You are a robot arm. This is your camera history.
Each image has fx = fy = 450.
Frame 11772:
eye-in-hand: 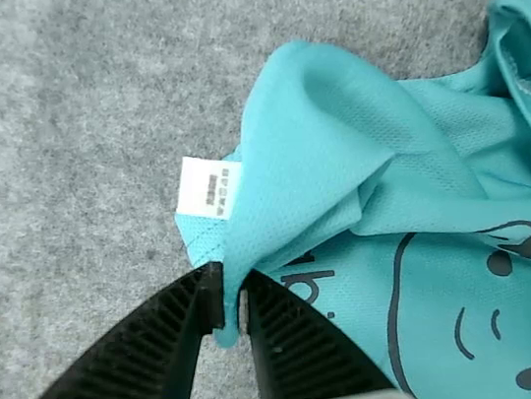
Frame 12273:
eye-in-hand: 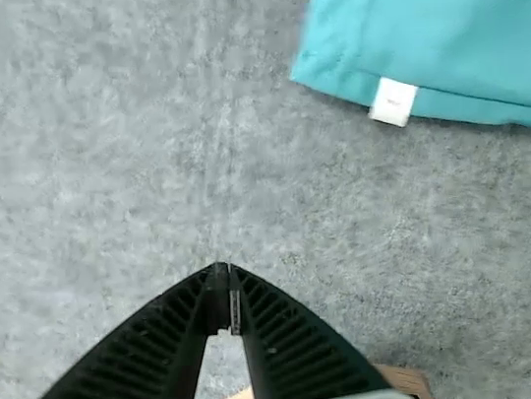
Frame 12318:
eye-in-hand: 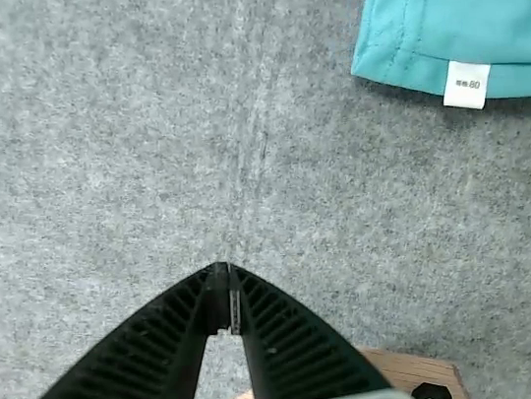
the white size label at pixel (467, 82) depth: 177 mm.
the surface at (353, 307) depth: 222 mm.
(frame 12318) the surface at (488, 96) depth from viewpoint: 180 mm.
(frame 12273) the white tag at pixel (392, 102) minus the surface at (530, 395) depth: -57 mm.
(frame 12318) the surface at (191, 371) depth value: 103 mm.
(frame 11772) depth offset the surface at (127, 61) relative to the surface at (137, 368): 60 mm.
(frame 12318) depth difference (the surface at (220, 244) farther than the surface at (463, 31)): 40 mm.
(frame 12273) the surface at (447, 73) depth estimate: 183 mm.
